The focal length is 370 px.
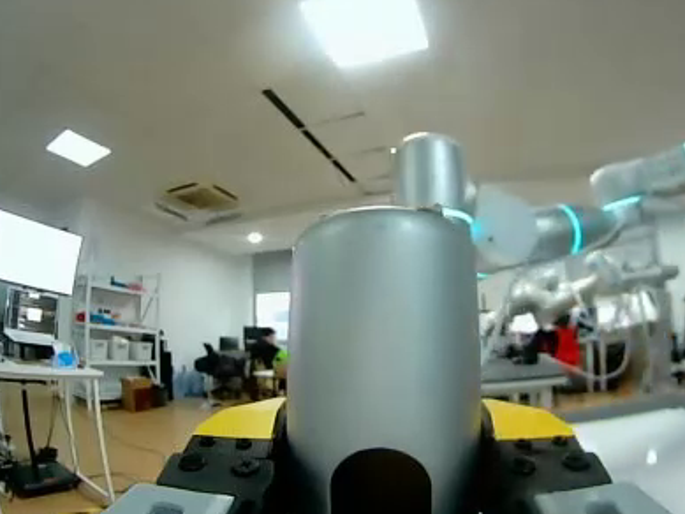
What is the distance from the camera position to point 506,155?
329.3 cm

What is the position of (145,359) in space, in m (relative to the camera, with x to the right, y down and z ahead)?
(-2.552, 1.312, 4.181)

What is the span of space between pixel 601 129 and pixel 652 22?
1.383 metres

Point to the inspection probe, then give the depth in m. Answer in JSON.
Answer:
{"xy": [383, 391], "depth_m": 0.074}

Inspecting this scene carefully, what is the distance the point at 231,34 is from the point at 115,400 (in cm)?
409.6

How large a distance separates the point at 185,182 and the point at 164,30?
2218 millimetres

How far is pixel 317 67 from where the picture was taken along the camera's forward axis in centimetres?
224.7

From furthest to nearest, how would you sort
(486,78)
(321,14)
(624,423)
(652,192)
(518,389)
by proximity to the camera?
(486,78)
(321,14)
(518,389)
(652,192)
(624,423)

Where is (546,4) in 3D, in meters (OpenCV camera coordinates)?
(1.105, -1.439, 1.512)

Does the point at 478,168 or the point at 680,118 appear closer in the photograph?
the point at 680,118

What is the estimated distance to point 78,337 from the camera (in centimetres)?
360.6

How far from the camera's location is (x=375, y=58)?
2.161m

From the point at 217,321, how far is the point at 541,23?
5.559 meters

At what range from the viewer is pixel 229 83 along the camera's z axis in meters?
2.362

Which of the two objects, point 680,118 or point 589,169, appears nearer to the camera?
point 680,118

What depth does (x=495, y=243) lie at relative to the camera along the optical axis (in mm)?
478

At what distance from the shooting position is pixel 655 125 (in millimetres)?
2361

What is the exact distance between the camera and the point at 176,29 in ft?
5.886
